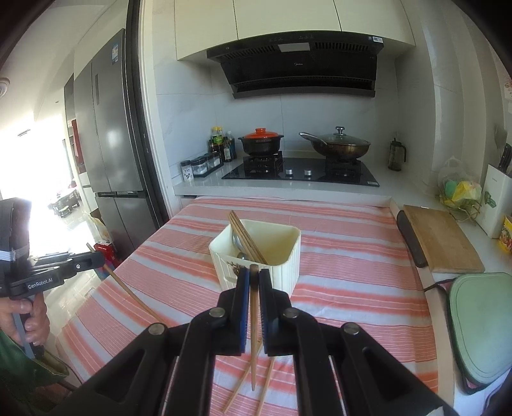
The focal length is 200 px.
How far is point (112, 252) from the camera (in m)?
1.514
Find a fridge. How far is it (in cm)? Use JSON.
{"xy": [106, 128], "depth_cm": 86.6}
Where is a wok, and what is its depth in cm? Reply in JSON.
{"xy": [339, 144], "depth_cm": 76.5}
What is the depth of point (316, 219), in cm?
64.6
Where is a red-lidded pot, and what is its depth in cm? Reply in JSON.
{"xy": [261, 141], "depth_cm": 94.4}
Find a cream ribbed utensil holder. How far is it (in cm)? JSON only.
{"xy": [283, 273], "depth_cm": 32.5}
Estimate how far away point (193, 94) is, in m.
0.991
